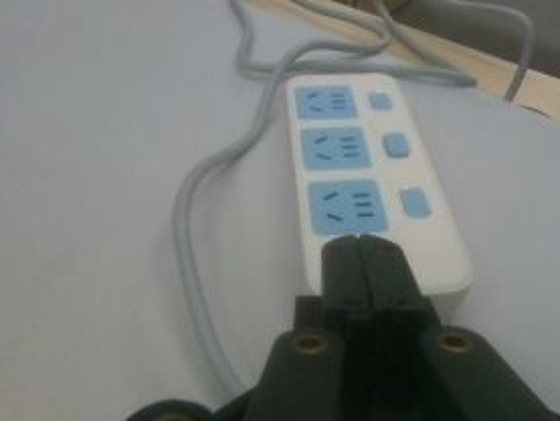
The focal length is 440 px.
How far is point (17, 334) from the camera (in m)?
0.193
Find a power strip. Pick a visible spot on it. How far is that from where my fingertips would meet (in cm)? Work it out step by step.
Where the fingertips would meet: pixel (353, 268), depth ≈ 11.2 cm
Power strip: pixel (368, 187), depth ≈ 21.3 cm
Forward = object depth - fingertip depth = 21.3 - 11.2 = 10.1 cm
Right of the fingertips ≈ 1.6 cm
Down from the fingertips ≈ -3.3 cm
Straight-line distance = √(forward² + right² + down²) = √(10.1² + 1.6² + (-3.3)²) = 10.7 cm
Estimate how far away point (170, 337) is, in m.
0.195
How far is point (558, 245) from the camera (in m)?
0.234
